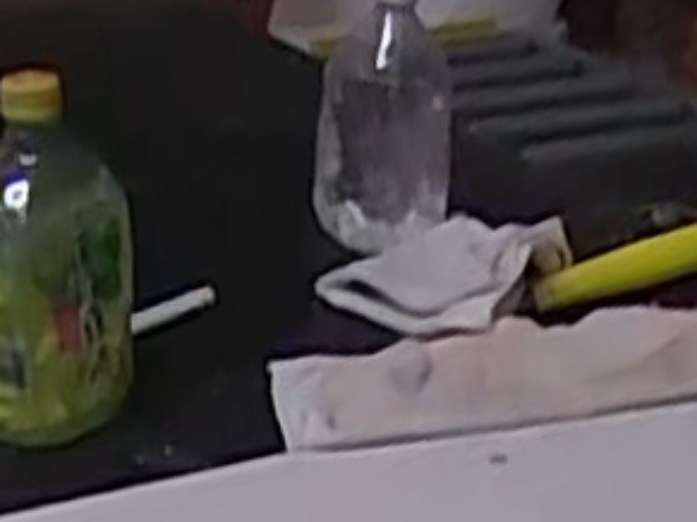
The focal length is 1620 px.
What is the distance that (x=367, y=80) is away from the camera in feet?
3.689

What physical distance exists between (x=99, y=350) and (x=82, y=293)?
0.131 ft

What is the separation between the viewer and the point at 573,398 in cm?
87.3

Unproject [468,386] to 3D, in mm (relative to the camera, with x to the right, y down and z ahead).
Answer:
(65, 69, 894)

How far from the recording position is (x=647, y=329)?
98.6 cm

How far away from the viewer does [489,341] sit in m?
0.969

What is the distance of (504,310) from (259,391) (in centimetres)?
16.0

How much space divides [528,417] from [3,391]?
270 mm

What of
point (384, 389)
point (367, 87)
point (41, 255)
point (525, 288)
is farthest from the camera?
point (367, 87)

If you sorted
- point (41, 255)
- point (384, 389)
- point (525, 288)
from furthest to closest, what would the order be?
point (525, 288)
point (384, 389)
point (41, 255)

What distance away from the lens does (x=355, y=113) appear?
1.136 m

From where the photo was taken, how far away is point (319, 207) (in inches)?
46.12

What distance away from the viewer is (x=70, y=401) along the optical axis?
0.849 meters

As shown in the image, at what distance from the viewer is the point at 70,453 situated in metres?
0.868

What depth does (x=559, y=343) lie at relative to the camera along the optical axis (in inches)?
38.40

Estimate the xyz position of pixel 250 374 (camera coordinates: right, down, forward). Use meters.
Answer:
(-0.057, 0.066, 0.951)

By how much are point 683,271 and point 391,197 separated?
0.212 meters

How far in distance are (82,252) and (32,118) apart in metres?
0.073

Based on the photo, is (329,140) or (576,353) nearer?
(576,353)

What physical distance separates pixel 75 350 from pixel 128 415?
0.227 ft

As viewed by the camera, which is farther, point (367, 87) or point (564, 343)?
point (367, 87)

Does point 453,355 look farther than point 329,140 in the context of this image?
No

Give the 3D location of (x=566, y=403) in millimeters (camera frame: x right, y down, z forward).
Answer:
(115, 75, 867)
